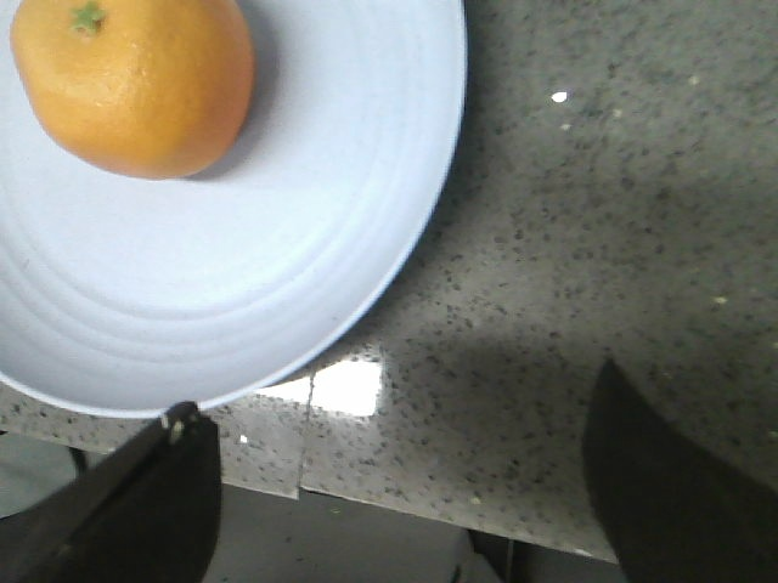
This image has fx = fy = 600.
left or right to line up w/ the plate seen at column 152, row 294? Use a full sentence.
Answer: Measured against the claw, the plate seen at column 152, row 294 lies left.
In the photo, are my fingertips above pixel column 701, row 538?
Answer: Yes.
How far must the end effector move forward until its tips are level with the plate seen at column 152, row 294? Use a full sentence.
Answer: Depth-wise, along the approach, the plate seen at column 152, row 294 lies in front of the fingers by 11.3 cm.
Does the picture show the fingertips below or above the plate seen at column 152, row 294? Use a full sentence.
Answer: In the picture, the fingertips are below the plate seen at column 152, row 294.
